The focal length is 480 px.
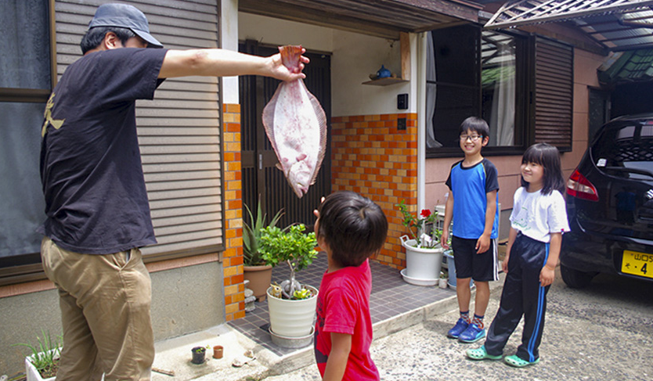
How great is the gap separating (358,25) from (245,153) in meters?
1.88

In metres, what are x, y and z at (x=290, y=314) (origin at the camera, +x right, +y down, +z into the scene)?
(-0.27, 0.90, 3.49)

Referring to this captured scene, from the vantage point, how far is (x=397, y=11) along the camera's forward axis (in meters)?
4.50

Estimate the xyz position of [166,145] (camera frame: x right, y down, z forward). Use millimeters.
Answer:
(-1171, -326, 3487)

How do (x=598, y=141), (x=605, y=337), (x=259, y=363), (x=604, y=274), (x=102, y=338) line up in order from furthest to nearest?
(x=604, y=274), (x=598, y=141), (x=605, y=337), (x=259, y=363), (x=102, y=338)

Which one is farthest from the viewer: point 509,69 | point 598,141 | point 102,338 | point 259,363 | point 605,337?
point 509,69

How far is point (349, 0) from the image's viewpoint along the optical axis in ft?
13.4

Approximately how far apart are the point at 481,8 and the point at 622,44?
511cm

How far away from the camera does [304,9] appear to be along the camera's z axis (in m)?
4.27

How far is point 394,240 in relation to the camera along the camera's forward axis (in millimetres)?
5727

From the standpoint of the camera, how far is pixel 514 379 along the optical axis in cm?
334

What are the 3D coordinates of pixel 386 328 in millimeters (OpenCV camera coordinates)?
(507, 1173, 4039)

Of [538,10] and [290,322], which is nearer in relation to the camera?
[290,322]

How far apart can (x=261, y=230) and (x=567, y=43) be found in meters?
6.38

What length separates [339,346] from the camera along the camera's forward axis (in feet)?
5.48

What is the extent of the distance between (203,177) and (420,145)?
2770 millimetres

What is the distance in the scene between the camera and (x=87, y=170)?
1841 millimetres

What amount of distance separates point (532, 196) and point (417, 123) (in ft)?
7.41

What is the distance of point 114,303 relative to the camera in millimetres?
1884

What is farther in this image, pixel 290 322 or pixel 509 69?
pixel 509 69

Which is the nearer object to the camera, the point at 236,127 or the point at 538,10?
the point at 236,127

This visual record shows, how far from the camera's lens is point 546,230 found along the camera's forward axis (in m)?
3.32

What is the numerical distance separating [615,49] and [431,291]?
21.8 ft
